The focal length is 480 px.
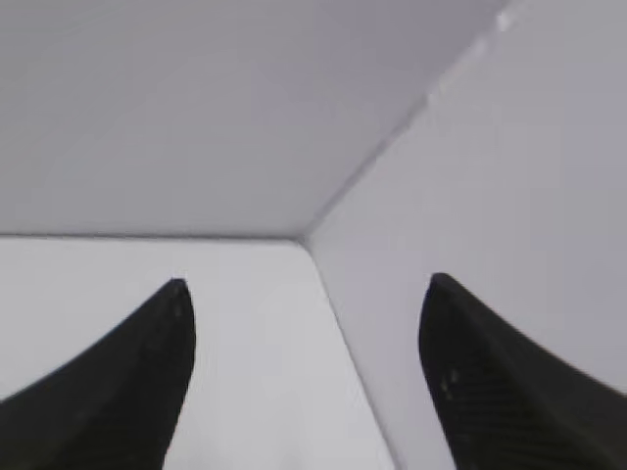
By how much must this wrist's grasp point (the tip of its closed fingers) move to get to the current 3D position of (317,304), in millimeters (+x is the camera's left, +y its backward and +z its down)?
(-3, -305, 52)

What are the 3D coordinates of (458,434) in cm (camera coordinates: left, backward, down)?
(-3.0, -10.1, 4.5)

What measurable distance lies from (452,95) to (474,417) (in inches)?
13.54

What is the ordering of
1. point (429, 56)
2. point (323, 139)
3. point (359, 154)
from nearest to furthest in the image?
point (429, 56)
point (323, 139)
point (359, 154)

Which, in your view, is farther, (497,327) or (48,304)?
(48,304)

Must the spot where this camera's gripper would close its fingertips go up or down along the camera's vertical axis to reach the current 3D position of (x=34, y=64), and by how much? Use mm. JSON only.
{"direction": "up", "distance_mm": 103}

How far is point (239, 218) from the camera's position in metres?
0.434

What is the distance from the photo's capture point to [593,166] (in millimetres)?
315

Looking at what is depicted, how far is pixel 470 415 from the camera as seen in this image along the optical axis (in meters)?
0.096

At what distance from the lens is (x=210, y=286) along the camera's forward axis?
0.390m

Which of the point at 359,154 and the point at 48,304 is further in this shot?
the point at 359,154

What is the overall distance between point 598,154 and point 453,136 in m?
0.111

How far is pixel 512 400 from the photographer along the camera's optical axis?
3.08 inches

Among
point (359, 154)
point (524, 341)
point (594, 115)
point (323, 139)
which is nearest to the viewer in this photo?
point (524, 341)

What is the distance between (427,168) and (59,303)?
30.2 cm

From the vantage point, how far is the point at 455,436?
0.340 feet

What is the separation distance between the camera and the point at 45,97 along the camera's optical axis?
0.873 ft

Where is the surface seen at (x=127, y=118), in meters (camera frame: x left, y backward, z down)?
(0.117, -0.301, -0.061)

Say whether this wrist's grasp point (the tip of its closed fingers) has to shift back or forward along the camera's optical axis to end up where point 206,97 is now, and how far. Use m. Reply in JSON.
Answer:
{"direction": "forward", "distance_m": 0.189}

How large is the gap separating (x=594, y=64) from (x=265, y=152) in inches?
9.33

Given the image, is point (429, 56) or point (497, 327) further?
point (429, 56)

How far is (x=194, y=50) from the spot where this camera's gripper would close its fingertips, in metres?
0.208

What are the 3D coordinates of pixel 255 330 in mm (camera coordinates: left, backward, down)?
(48, -385, 91)

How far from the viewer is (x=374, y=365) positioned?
416 millimetres

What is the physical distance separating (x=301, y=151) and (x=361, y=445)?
23.7 centimetres

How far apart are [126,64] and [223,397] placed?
231 millimetres

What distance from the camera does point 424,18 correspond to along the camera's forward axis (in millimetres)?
327
